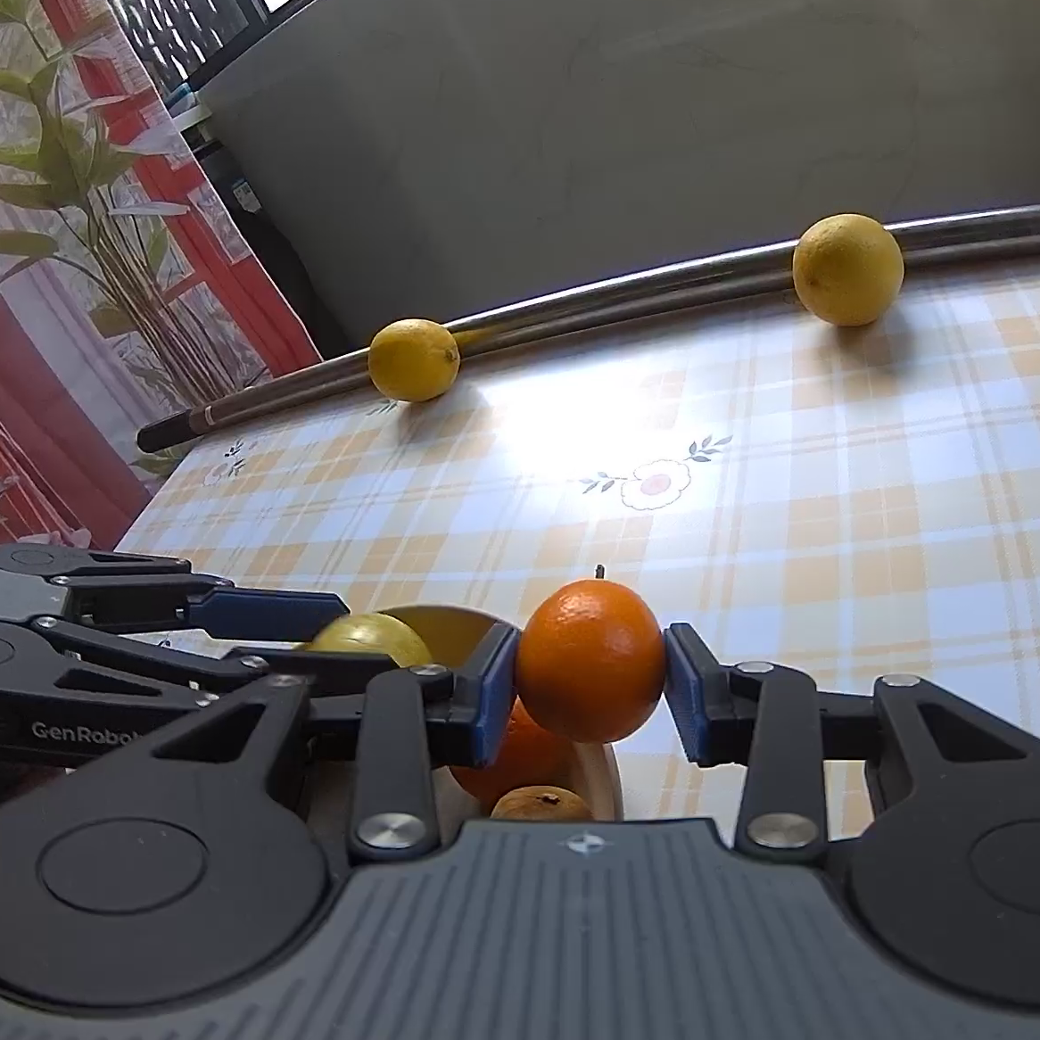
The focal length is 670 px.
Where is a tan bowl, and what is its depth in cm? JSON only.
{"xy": [449, 633], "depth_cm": 23.6}
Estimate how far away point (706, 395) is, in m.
0.319
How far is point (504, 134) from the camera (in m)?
1.297
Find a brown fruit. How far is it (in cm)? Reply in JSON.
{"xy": [538, 802], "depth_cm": 16.5}
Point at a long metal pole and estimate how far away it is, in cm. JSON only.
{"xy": [989, 243], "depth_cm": 30.1}
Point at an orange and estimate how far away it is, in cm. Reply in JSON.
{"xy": [592, 645], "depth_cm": 12.5}
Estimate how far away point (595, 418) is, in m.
0.343
